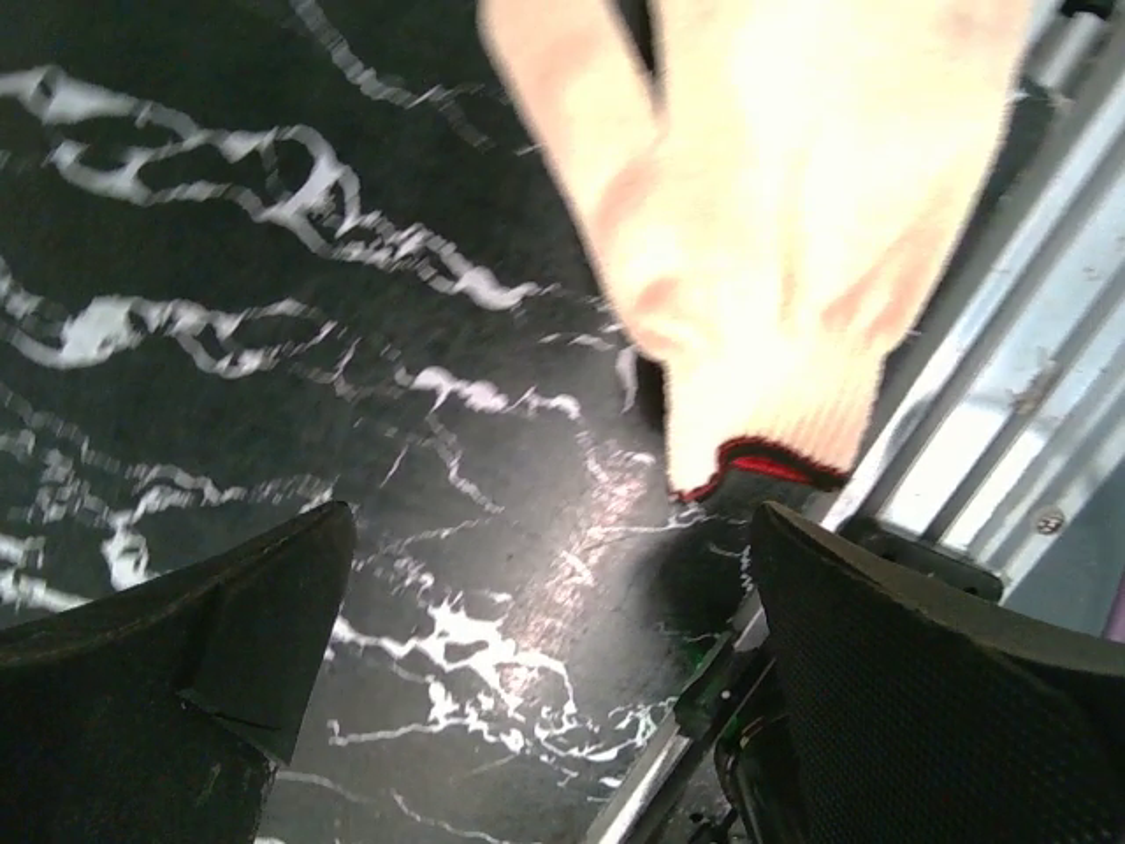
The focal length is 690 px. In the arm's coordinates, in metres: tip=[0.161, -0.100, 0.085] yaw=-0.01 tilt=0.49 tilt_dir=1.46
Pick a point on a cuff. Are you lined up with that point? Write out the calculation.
Cuff: pixel (779, 408)
Spot straight below the gripper: (542, 402)
Gap right in the picture ~ 0.074 m
Gap up in the picture ~ 0.002 m
Picture right, in the arm's axes = (cos(yaw), sin(yaw)) = (cos(-0.01), sin(-0.01)) = (1.000, -0.010)
Picture up, in the arm's axes = (-sin(yaw), cos(yaw)) = (0.010, 1.000)
Move = gap right * picture right + gap up * picture up = 0.074 * (1.000, -0.010) + 0.002 * (0.010, 1.000) = (0.074, 0.001) m
Target = tip + move = (0.161, -0.100) + (0.074, 0.001) = (0.235, -0.099) m
Length of the move = sqrt(0.074**2 + 0.001**2) = 0.074 m
Lined up (within 0.02 m)? 0.074 >= 0.02, so no
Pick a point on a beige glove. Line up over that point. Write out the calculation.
Beige glove: pixel (770, 197)
Spot straight below the gripper: (542, 402)
Gap right in the picture ~ 0.062 m
Gap up in the picture ~ 0.064 m
Picture right, in the arm's axes = (cos(yaw), sin(yaw)) = (cos(-0.01), sin(-0.01)) = (1.000, -0.010)
Picture up, in the arm's axes = (-sin(yaw), cos(yaw)) = (0.010, 1.000)
Move = gap right * picture right + gap up * picture up = 0.062 * (1.000, -0.010) + 0.064 * (0.010, 1.000) = (0.063, 0.063) m
Target = tip + move = (0.161, -0.100) + (0.063, 0.063) = (0.224, -0.037) m
Length of the move = sqrt(0.063**2 + 0.063**2) = 0.089 m
Already lined up (within 0.02 m)? 0.089 >= 0.02, so no
